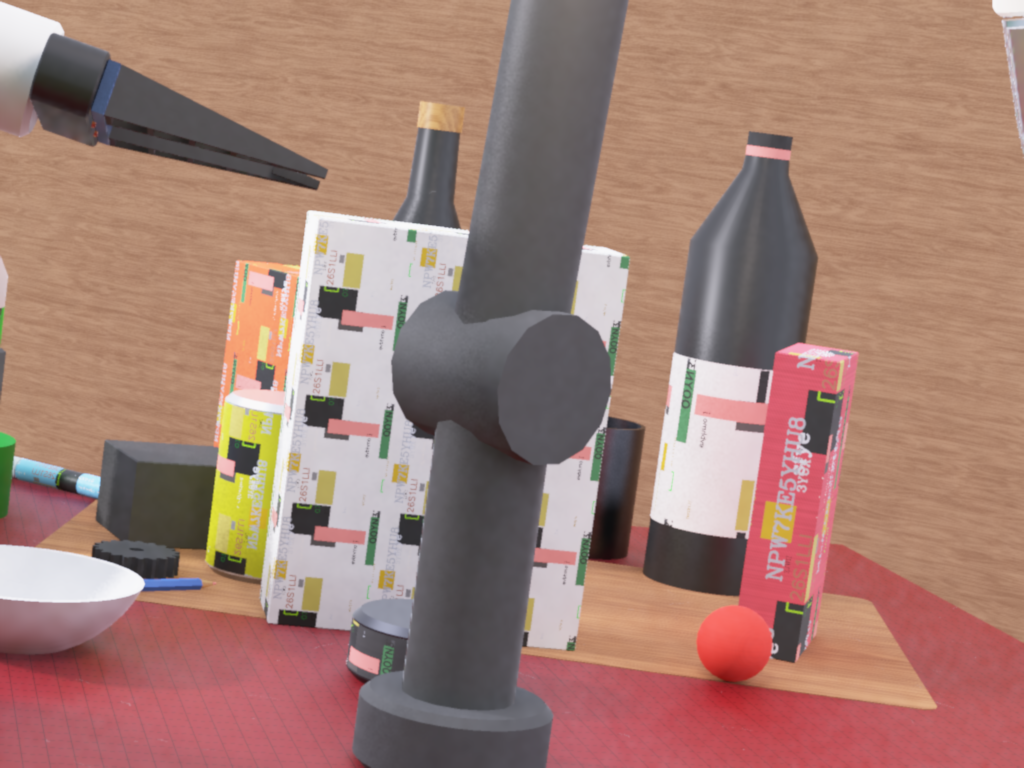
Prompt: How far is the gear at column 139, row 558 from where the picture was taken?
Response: 4.5 feet.

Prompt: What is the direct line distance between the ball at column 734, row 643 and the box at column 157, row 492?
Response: 1.3 feet.

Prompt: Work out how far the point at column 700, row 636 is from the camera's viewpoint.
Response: 4.3 feet.

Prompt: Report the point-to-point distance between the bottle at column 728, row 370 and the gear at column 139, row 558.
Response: 1.4 feet.

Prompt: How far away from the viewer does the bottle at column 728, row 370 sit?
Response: 5.1 feet.

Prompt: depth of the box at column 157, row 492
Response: 4.8 feet.

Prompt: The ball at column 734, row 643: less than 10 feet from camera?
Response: Yes.

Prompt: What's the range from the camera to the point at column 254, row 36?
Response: 18.0 feet.

